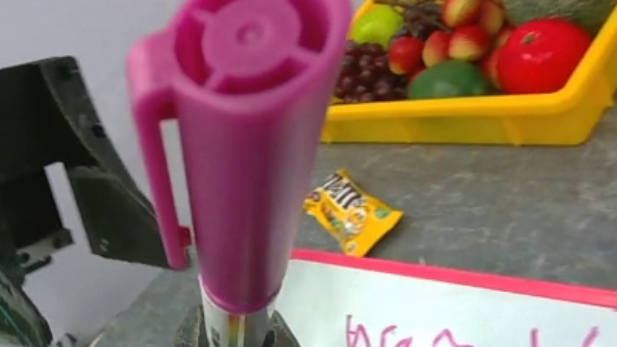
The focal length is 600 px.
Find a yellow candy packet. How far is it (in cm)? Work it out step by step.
Position in the image: (350, 214)
Edges: (329, 232), (368, 193)
Size in the image = √((368 - 329)² + (232 - 193)²) = 55 px
True size ≈ 5.4 cm
Depth = focal length × true size / size in the image = 600 × 5.4 / 55 = 58.9 cm
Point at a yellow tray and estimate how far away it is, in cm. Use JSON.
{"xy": [556, 118], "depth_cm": 47.0}
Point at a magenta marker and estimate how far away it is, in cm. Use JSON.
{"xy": [241, 68], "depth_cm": 5.2}
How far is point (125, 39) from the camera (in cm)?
75.4
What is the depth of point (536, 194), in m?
0.483
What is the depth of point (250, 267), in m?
0.082
